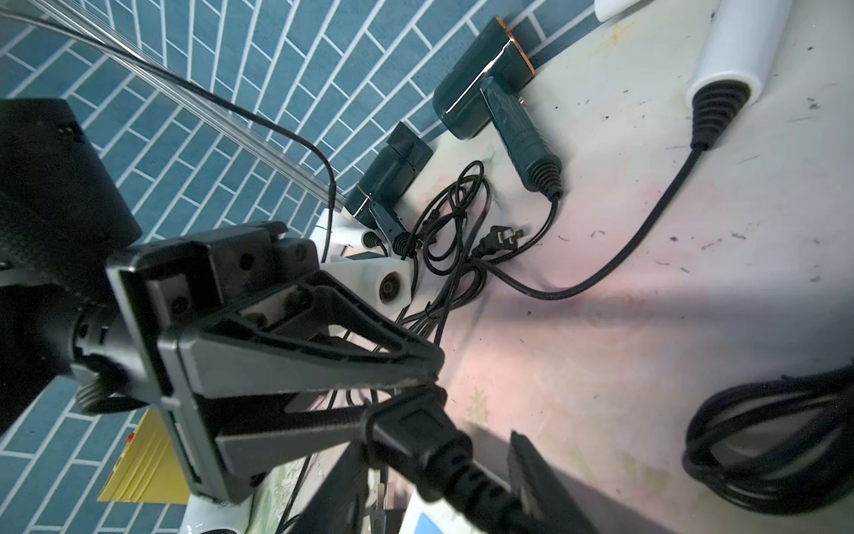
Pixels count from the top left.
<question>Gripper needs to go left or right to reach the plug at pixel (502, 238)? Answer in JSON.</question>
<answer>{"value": "right"}</answer>
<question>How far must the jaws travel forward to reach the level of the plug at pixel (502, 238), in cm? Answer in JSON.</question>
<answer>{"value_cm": 17.3}</answer>
